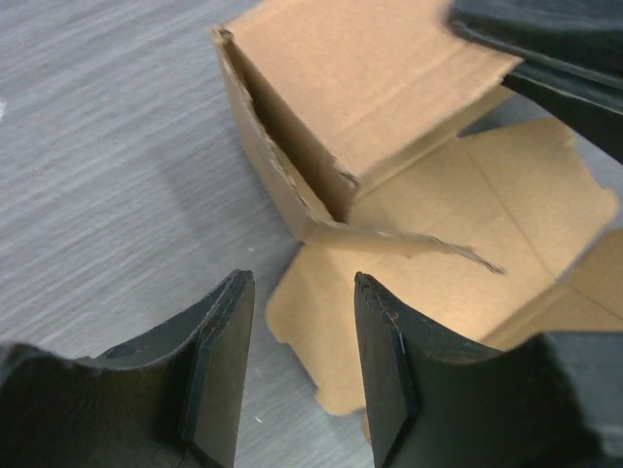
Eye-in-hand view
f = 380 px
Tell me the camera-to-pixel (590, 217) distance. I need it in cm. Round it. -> Roughly 22 cm
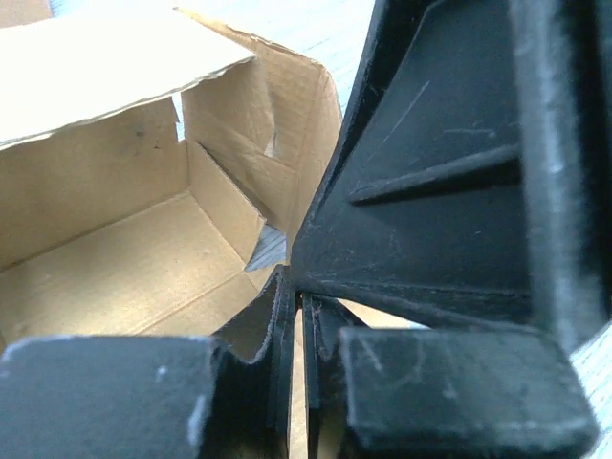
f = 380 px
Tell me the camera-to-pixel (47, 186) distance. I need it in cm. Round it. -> Roughly 18 cm
